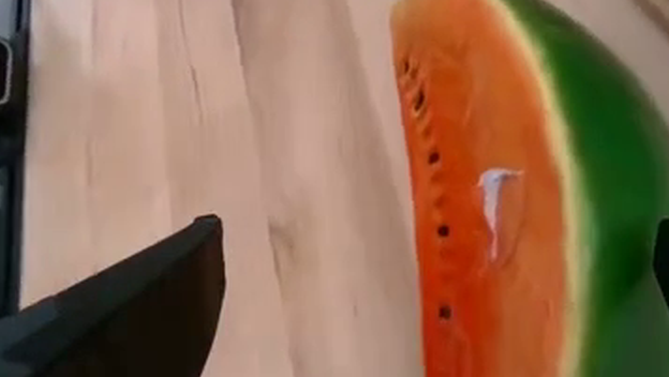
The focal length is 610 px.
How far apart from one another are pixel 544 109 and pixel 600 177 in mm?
16

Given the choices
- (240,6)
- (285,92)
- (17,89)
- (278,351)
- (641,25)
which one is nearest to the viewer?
(641,25)

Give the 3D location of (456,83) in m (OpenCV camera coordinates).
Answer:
(0.027, -0.023, 0.131)

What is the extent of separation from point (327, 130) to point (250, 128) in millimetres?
37

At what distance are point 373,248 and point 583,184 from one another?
0.090 meters

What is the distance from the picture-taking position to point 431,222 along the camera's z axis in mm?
135

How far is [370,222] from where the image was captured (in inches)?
7.45

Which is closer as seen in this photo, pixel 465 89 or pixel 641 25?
pixel 465 89

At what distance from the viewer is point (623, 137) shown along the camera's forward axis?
0.109 metres

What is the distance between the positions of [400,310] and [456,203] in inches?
2.28

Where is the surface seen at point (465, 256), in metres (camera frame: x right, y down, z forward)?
(0.027, 0.014, 0.125)

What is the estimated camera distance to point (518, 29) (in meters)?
0.118

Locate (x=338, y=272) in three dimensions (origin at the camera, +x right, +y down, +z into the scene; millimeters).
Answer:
(2, 26, 192)

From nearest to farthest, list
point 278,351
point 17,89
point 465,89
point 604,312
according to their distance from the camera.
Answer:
point 604,312
point 465,89
point 278,351
point 17,89

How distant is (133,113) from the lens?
0.278m

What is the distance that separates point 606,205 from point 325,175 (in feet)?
0.370

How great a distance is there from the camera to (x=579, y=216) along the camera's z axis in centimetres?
10.3

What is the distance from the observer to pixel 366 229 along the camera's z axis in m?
0.189

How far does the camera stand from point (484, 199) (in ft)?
0.397

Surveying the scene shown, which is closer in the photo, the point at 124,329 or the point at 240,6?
the point at 124,329

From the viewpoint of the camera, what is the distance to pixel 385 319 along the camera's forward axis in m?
0.179

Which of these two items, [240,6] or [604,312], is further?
[240,6]

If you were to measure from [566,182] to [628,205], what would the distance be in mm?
12
